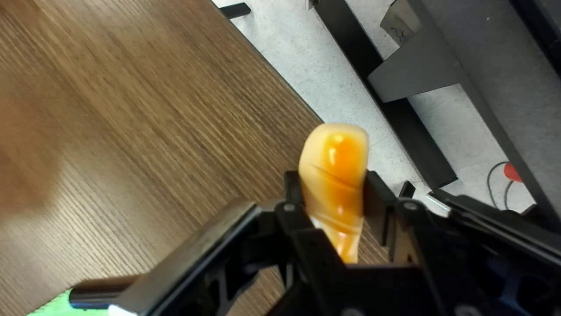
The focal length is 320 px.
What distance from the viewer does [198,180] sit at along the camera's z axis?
219mm

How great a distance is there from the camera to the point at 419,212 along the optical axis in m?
0.123

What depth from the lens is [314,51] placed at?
0.923 meters

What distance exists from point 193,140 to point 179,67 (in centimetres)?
4.9

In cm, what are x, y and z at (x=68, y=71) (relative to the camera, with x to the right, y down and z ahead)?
(-14.9, -6.1, 22.5)

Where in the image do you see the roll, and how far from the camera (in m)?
[335, 175], 0.160 m

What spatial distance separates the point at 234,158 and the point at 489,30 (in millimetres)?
167

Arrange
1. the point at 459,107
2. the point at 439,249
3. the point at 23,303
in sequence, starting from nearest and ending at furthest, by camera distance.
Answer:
the point at 439,249, the point at 23,303, the point at 459,107

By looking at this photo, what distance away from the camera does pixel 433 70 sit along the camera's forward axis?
0.399 meters

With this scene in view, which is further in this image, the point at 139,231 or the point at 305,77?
the point at 305,77

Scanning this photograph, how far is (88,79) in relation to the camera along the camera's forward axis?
0.733 feet

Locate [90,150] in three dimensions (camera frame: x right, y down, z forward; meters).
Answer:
(-0.135, -0.006, 0.229)

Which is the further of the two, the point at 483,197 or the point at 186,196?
the point at 483,197

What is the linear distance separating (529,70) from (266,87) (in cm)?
15.0

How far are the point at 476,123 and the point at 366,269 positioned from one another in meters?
0.951

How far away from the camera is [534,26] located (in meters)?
0.174

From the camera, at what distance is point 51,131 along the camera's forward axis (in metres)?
0.232

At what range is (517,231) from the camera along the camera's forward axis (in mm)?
107
